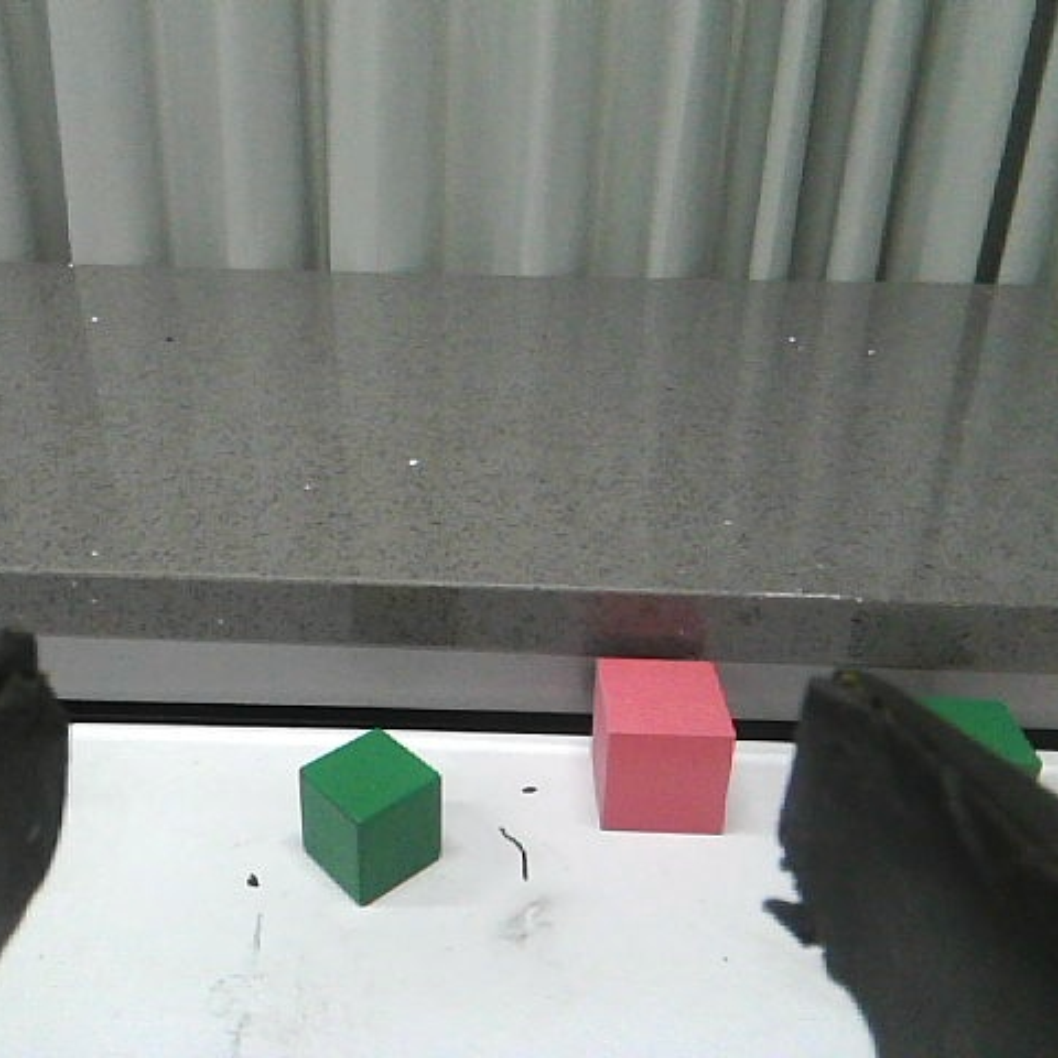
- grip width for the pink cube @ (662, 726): 6.5 centimetres
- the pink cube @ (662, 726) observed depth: 51.1 centimetres
